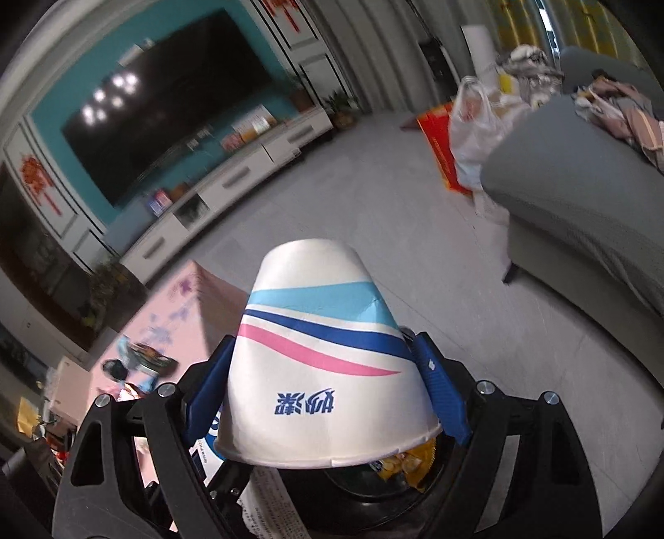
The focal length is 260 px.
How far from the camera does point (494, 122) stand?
1.556 ft

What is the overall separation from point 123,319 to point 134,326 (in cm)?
147.4

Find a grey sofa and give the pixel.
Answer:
(582,199)

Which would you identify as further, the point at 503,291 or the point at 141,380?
the point at 503,291

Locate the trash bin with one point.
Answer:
(373, 490)

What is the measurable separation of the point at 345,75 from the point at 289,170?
1.165 m

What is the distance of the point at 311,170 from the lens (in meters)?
1.704

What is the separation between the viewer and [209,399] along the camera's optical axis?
0.241ft

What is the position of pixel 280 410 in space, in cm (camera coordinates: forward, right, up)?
(7.2, -1.6, -4.5)

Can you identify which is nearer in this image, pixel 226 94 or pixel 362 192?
pixel 362 192

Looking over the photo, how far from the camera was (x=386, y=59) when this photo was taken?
1.512 m

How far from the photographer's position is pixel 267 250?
1.254 metres

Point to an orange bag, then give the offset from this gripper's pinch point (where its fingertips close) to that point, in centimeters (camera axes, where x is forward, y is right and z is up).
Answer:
(440, 145), offset (68.3, 41.5, 50.0)

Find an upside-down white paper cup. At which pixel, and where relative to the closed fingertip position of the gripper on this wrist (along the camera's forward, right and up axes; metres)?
(327, 374), offset (-0.049, -0.002, 0.002)

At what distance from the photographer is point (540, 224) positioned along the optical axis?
1.055 ft

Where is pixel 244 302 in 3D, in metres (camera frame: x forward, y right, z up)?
(0.623, -0.214, -0.083)

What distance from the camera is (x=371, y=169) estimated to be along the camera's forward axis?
135.5cm

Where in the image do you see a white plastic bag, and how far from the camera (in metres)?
[472, 136], 0.555 metres

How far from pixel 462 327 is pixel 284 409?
0.637 m

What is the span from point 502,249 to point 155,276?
7.095 ft

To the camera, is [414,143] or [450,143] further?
[414,143]

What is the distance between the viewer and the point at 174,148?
155.4 centimetres
